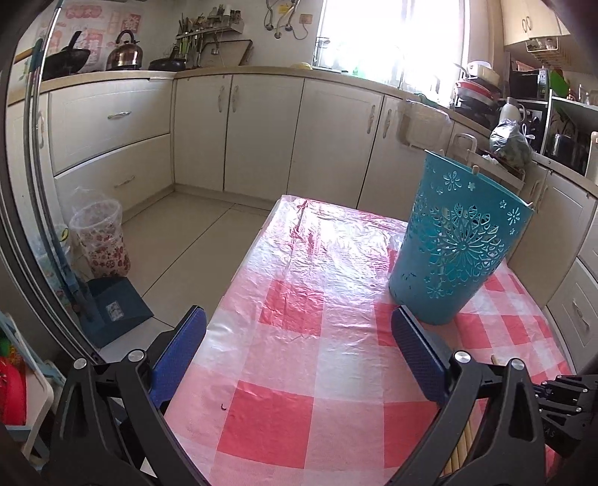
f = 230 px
What's the camera's distance to the spot at pixel (169, 210), in mm?
about 1146 mm
Does the spot at pixel (411, 208) fall at a range of less than 2000 mm from the camera?
yes
Estimate the camera's range to the blue basket at (454, 243). Report lengths in mm.
about 164 mm
Depth estimate for the spot at pixel (253, 218), please. Report lengths in mm.
about 1204 mm
Work out how far the spot at pixel (316, 350) is from the camera's viewpoint. Report lengths in mm.
about 175 mm
